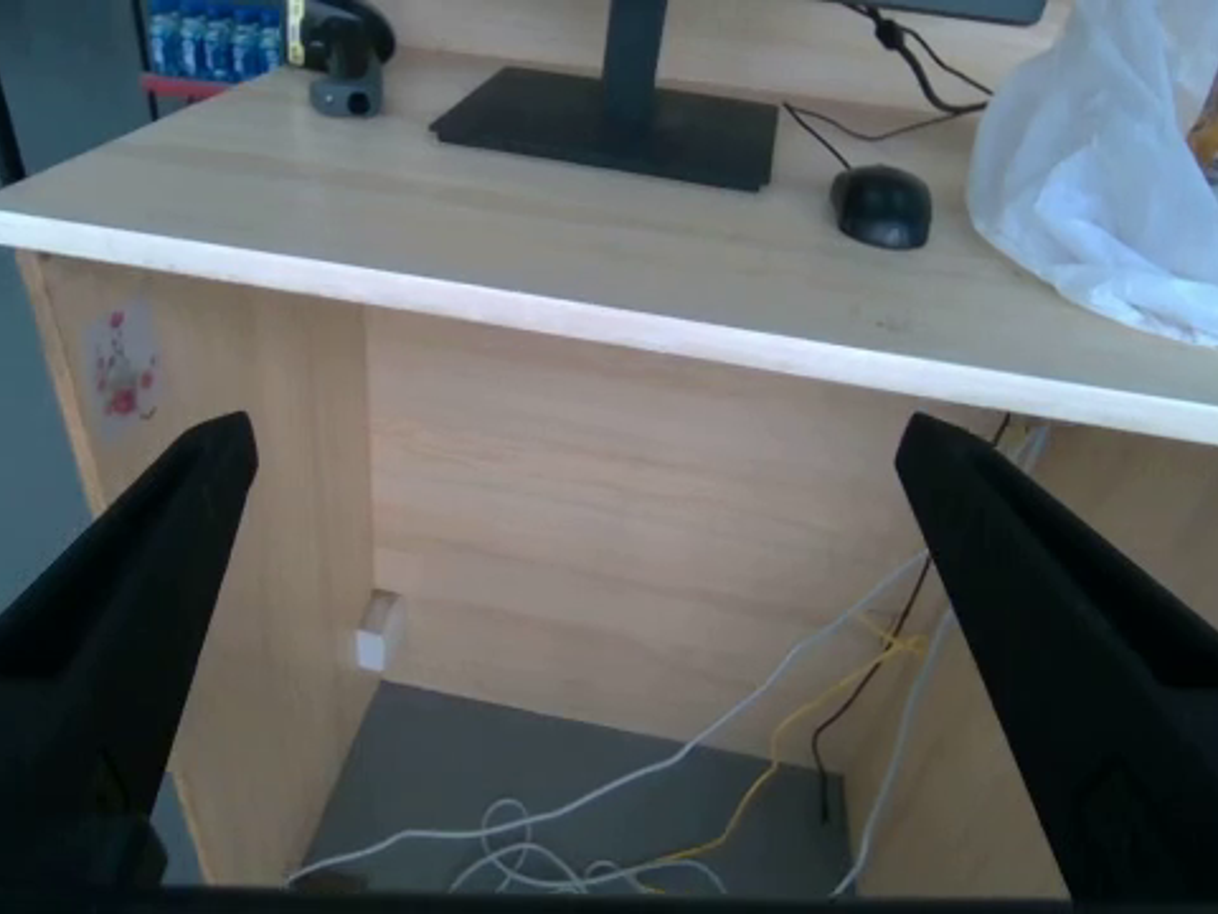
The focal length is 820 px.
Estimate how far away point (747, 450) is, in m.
0.893
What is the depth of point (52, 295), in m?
0.436
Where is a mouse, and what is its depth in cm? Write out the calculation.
Location: (881, 194)
Endpoints: (836, 208), (929, 208)
Size in the image = 929 - 836 = 93 px
Actual size ≈ 4.9 cm
Depth = focal length · actual size / size in the image = 820 · 4.9 / 93 = 43.2 cm
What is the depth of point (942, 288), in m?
0.407
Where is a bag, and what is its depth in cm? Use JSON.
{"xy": [1191, 257], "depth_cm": 37.0}
